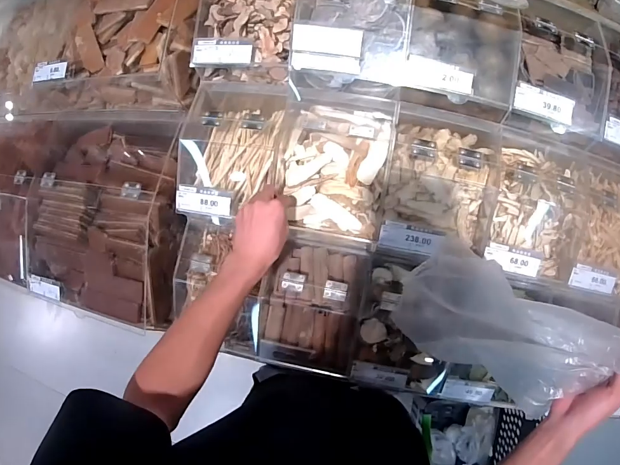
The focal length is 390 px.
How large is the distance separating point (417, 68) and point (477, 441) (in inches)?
42.75

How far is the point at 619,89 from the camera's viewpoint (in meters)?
0.497

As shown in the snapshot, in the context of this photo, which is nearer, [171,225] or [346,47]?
[346,47]

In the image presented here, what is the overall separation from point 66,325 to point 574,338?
6.490 ft

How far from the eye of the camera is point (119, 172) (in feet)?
2.307

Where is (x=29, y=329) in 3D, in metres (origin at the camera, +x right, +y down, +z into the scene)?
(-1.454, 0.465, 1.596)

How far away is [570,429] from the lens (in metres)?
0.328

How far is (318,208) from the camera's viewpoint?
2.050 feet

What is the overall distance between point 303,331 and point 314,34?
496 millimetres

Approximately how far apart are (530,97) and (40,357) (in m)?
2.260

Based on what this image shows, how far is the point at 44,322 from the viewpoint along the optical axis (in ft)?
5.334

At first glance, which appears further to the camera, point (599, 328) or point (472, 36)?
point (472, 36)

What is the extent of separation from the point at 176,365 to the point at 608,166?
2.447ft

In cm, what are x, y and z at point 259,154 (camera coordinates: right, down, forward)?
(-8.6, -13.5, 66.4)

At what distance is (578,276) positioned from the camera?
0.539 metres

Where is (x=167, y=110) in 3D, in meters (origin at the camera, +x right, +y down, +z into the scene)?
(-0.261, -0.230, 0.667)

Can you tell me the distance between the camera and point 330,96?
619 millimetres

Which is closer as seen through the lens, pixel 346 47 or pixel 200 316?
pixel 200 316

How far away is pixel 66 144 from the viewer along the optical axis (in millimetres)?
726

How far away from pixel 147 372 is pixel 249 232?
23.1 centimetres

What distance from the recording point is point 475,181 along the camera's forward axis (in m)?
0.597

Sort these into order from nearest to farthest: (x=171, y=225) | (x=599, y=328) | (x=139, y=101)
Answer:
(x=599, y=328) < (x=139, y=101) < (x=171, y=225)

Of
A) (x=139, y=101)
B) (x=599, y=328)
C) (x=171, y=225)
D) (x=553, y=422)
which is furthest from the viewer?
(x=171, y=225)
